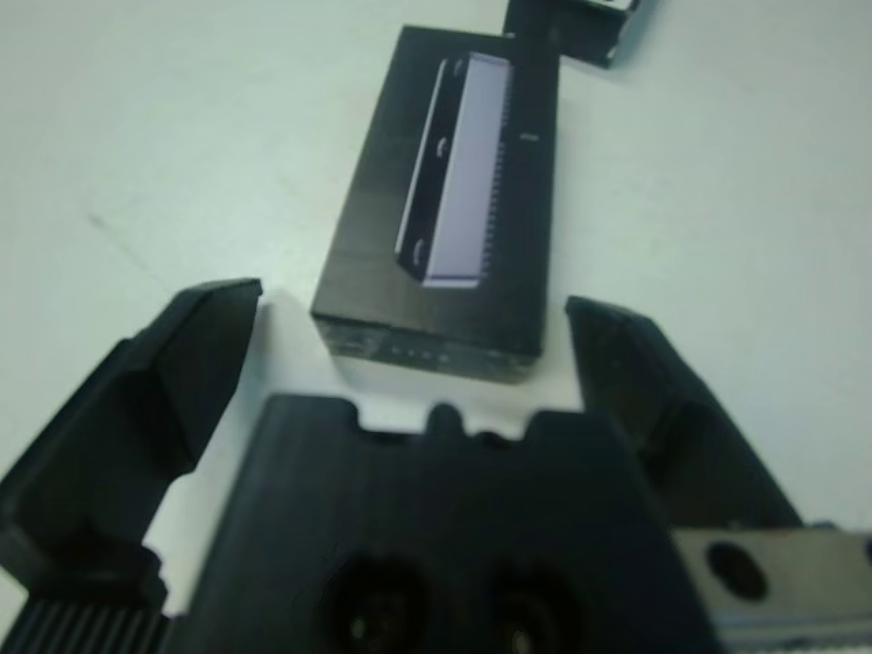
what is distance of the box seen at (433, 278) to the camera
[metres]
0.098 m
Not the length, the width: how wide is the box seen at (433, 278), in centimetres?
5.3 cm
